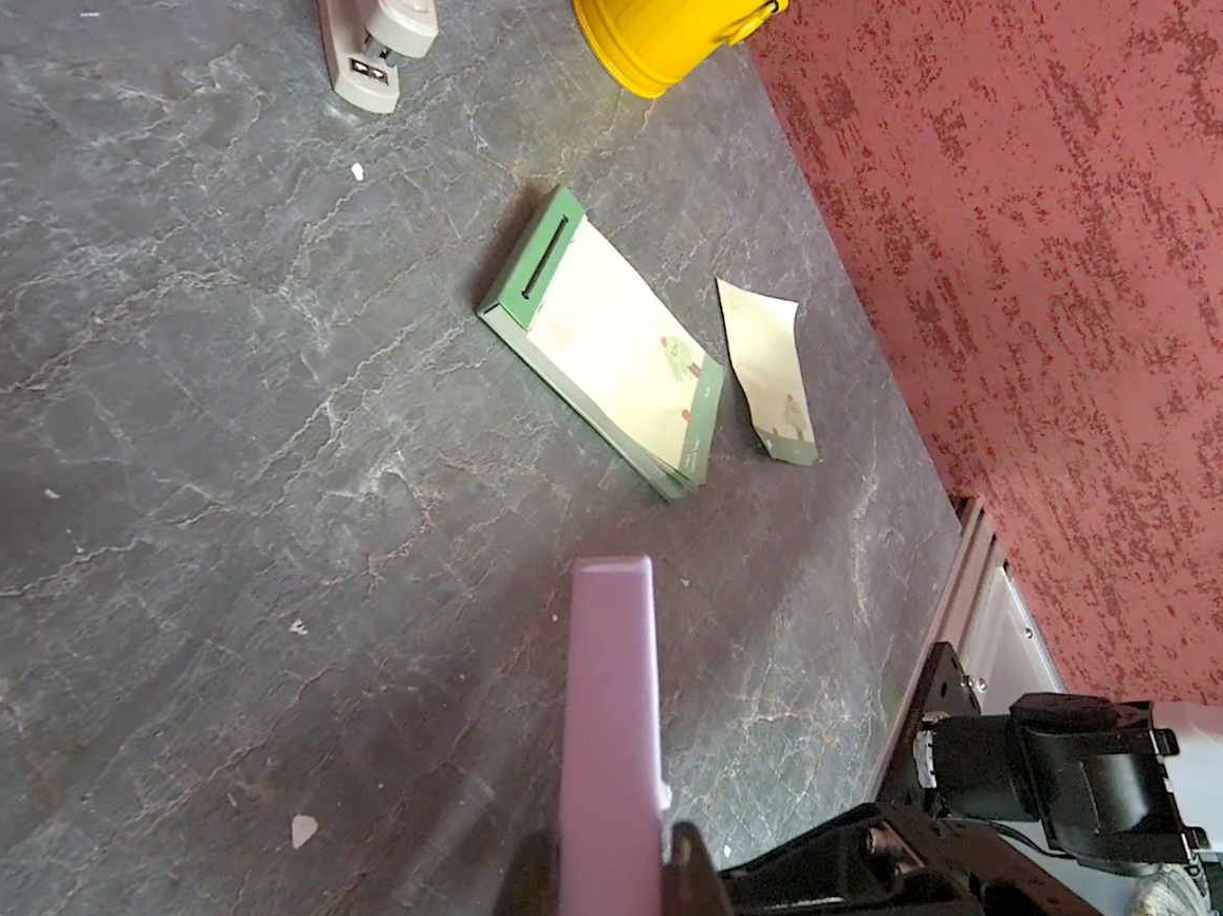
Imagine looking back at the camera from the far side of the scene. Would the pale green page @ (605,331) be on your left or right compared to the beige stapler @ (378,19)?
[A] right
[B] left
B
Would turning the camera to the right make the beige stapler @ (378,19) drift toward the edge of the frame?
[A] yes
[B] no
A
